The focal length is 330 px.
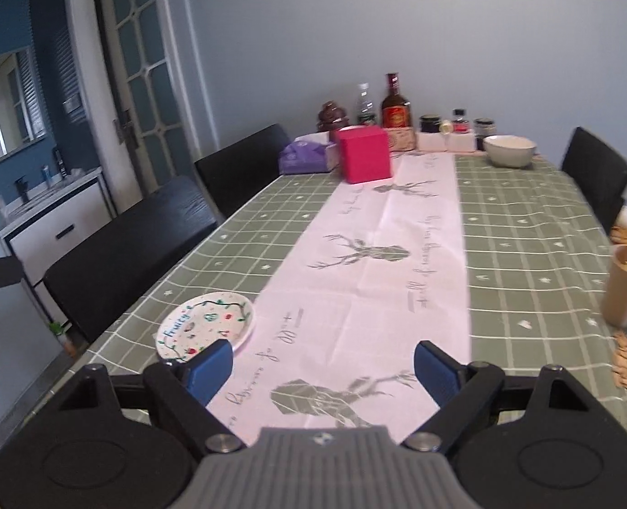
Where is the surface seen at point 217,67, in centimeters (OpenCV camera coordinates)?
(-39.3, -75.8, 119.9)

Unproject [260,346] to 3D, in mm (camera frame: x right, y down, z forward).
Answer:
(-66, 115, 415)

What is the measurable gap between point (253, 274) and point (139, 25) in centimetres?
169.0

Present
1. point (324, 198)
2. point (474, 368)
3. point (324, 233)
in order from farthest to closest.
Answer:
point (324, 198) > point (324, 233) > point (474, 368)

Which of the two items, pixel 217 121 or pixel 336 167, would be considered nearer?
pixel 336 167

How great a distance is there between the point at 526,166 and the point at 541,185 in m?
0.143

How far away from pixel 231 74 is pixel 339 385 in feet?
4.118

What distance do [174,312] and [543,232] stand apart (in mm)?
639

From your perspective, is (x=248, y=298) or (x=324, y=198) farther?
(x=324, y=198)

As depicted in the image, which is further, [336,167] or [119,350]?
[336,167]

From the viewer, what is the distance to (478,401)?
69 millimetres

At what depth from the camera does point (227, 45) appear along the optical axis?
3.718ft

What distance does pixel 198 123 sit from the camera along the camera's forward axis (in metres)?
1.366

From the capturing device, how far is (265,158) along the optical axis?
1002 millimetres

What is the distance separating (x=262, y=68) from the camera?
44.99 inches

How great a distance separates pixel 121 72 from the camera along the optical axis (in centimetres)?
157.5

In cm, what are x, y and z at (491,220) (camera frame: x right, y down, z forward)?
(33.6, -6.7, 58.5)

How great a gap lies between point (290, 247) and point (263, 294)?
0.445ft

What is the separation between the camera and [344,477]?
1.83 inches

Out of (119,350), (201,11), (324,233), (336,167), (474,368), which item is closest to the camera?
(474,368)

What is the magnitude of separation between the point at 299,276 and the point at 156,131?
5.283 ft

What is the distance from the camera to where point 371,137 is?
0.788 meters

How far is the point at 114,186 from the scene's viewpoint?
1786 mm
